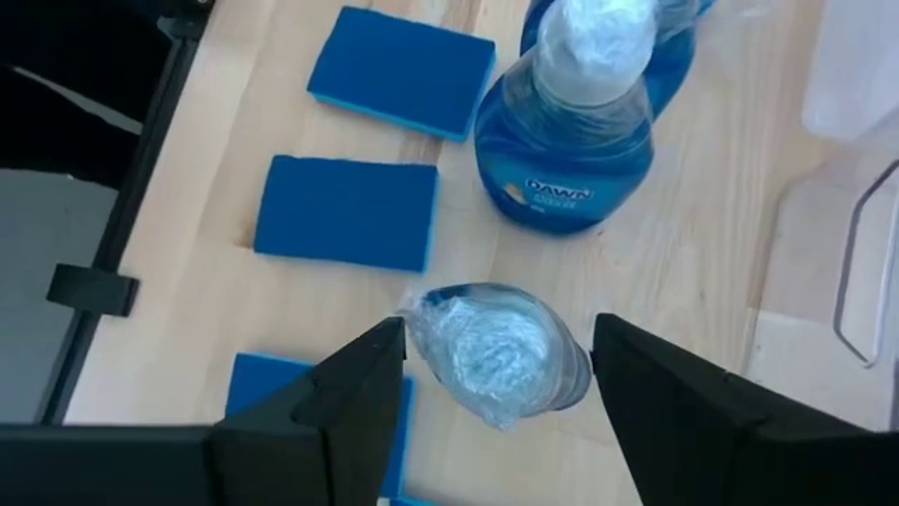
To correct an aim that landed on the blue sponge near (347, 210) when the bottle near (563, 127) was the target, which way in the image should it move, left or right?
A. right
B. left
A
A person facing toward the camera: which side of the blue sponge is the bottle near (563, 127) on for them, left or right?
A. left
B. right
A
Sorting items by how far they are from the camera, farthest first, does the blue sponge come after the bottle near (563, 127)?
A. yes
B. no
B
